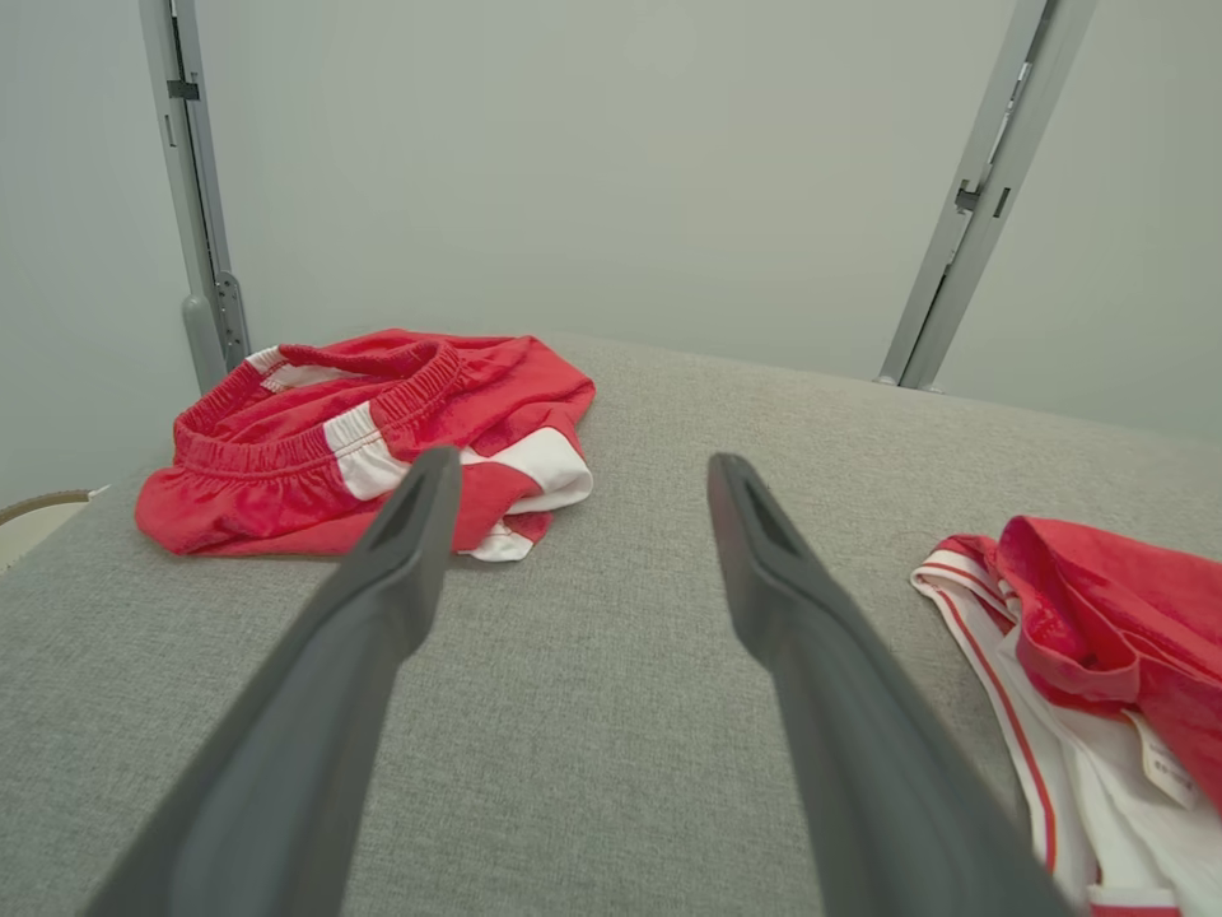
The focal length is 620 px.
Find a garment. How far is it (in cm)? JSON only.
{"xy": [301, 441], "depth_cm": 28.3}
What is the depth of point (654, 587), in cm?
27.6
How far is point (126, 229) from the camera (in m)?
0.683
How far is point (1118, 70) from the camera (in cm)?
64.8
